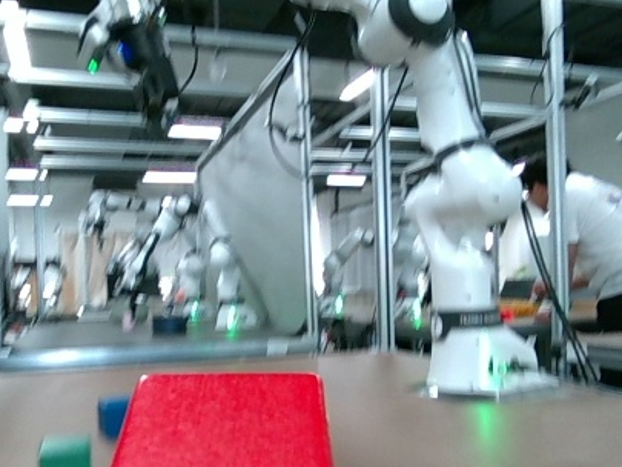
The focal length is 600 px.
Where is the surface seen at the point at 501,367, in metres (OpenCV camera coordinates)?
(0.320, 0.228, 1.012)

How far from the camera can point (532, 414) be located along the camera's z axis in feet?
2.944

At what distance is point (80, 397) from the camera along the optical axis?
1115 mm

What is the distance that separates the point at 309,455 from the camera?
0.120 meters

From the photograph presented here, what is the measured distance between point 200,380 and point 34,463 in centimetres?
65.6

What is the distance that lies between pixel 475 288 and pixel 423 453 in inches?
15.96

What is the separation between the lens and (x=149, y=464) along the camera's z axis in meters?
0.114

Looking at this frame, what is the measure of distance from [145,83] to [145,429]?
0.997 meters

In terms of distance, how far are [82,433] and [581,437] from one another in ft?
2.223

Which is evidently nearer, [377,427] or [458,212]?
[377,427]

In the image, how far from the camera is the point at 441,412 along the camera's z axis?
36.18 inches

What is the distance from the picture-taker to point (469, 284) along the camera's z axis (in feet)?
3.401

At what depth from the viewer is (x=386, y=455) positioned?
69.1 centimetres

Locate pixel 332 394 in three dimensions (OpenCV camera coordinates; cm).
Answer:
(4.0, 30.2, 110.2)

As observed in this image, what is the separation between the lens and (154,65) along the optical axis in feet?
3.371

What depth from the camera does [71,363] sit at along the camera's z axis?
196.1 cm

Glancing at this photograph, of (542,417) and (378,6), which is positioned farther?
(378,6)

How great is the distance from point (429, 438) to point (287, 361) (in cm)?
85.1

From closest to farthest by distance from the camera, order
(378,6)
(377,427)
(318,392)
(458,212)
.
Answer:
(318,392)
(377,427)
(458,212)
(378,6)

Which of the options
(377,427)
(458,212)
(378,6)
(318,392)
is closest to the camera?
(318,392)

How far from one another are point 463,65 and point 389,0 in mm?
171

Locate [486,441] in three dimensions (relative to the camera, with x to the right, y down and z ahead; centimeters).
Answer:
(21.9, 26.2, 74.1)
